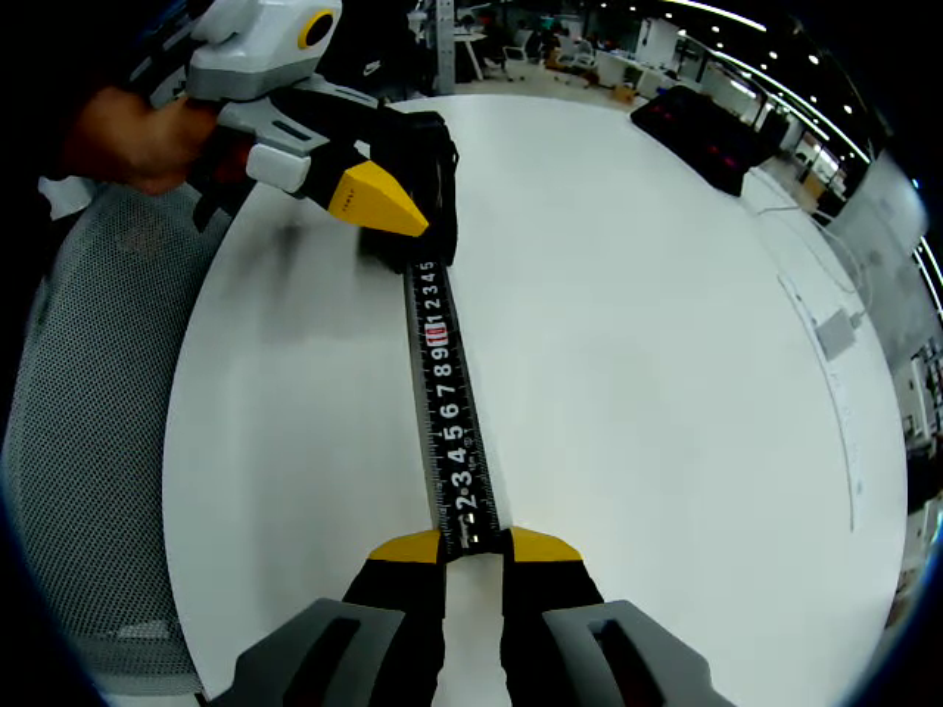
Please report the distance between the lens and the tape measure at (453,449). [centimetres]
11.9 centimetres.
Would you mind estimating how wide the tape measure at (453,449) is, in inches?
1.0 inches.
